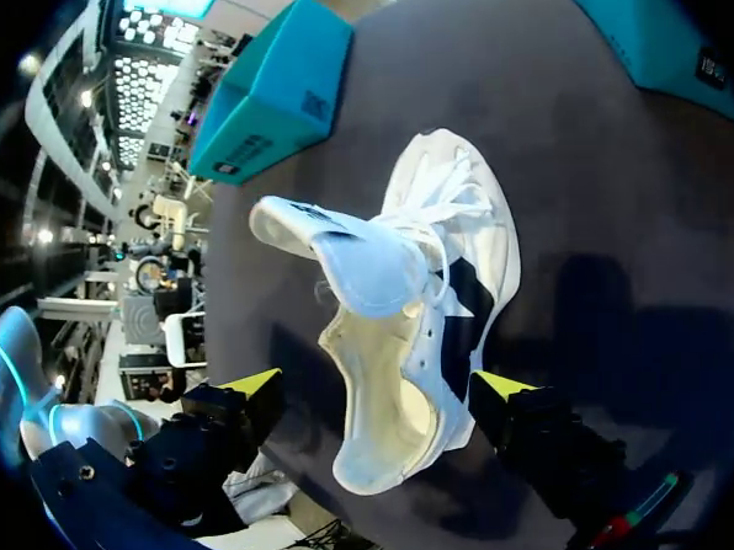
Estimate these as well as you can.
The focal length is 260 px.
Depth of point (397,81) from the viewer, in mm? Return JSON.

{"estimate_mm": 274}

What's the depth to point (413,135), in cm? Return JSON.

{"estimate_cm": 25.7}

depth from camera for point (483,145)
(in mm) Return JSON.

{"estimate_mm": 206}

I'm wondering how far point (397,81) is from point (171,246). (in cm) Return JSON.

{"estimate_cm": 319.3}

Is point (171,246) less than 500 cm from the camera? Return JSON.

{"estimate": true}

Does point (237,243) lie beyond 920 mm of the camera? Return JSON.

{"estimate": false}

